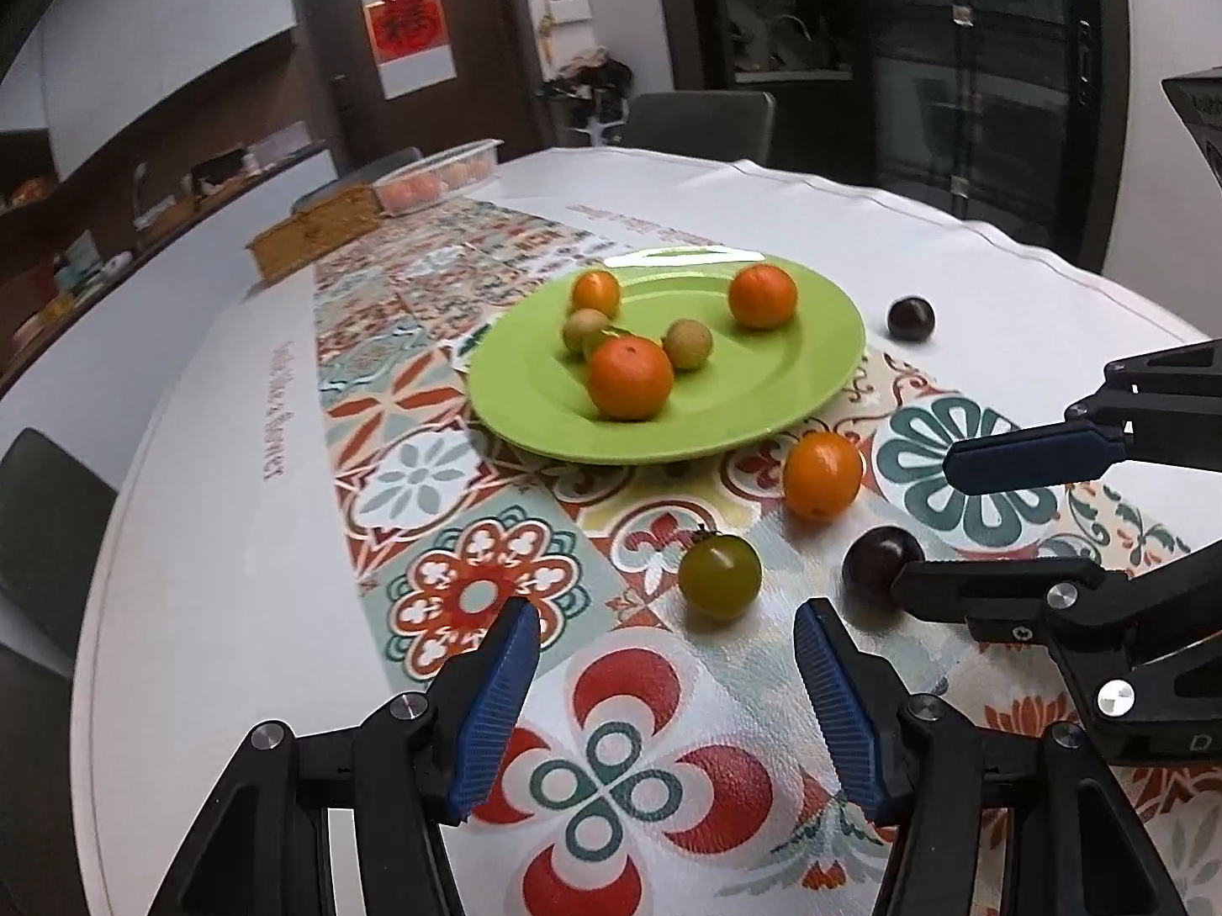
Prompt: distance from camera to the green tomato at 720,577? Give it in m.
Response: The depth is 0.159 meters.

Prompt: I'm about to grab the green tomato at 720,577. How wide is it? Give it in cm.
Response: About 2.7 centimeters, judging by the image.

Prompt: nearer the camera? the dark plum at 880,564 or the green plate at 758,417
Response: I'd say the dark plum.

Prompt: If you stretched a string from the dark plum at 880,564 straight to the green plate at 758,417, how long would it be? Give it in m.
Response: Best guess: 0.085 meters.

